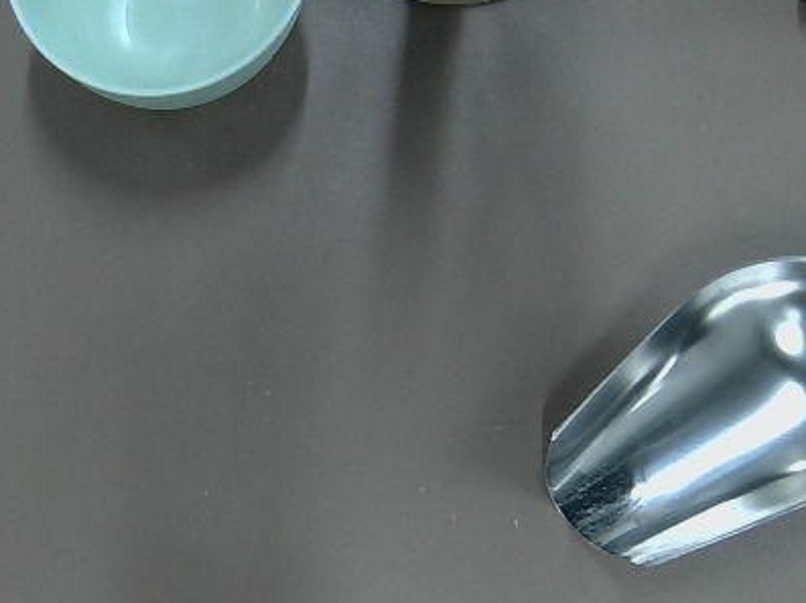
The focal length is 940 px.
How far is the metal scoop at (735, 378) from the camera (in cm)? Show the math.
Real span ~ 9.6 cm
Opposite edges: (698, 292), (791, 509)
Apparent span = sqrt((791 - 698)**2 + (509 - 292)**2) = 236 px
Depth = focal length * real span / apparent span = 940 * 9.6 / 236 = 38.2 cm
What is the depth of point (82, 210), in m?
0.452
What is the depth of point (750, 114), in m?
0.424
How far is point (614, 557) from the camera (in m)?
0.415
